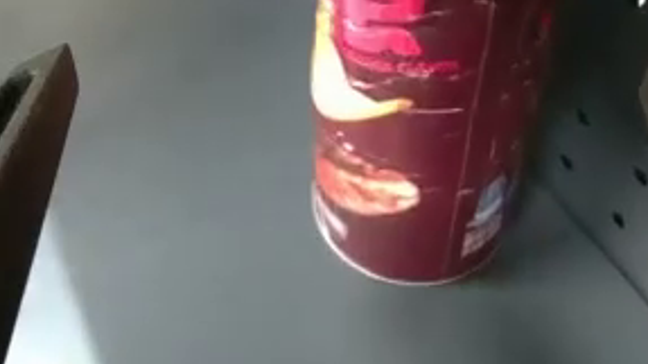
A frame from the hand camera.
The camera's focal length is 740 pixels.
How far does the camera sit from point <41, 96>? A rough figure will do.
about 11 cm
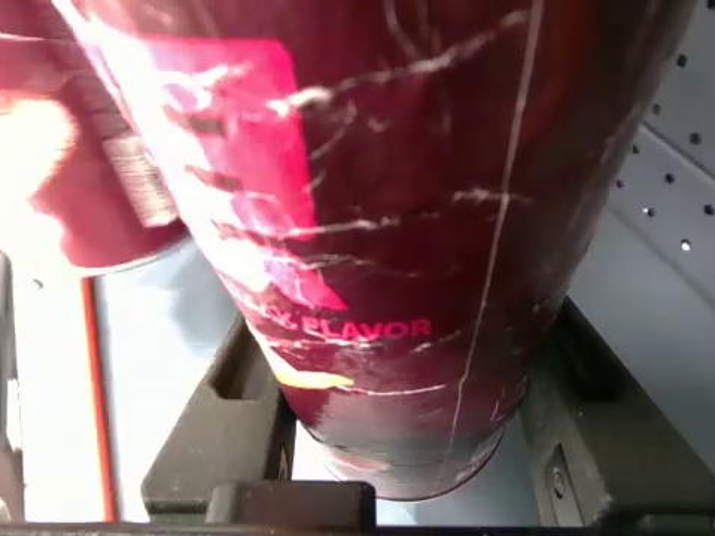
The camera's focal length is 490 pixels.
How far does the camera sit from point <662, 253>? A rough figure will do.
about 27 cm
